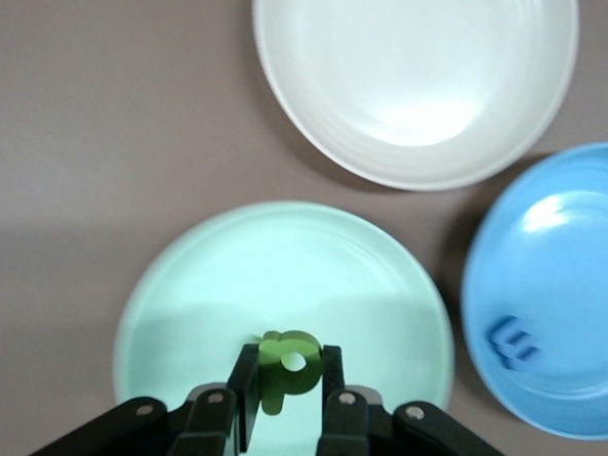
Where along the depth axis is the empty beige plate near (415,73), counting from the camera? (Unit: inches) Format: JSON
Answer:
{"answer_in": 10.0}
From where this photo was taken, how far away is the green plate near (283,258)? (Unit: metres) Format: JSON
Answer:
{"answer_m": 0.250}
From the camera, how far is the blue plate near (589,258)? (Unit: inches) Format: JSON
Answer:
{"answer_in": 10.7}
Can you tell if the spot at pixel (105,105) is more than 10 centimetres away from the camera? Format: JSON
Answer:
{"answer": true}
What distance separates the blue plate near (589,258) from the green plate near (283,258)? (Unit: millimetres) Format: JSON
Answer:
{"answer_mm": 215}
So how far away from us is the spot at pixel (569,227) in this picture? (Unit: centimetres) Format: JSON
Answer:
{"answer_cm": 26.9}
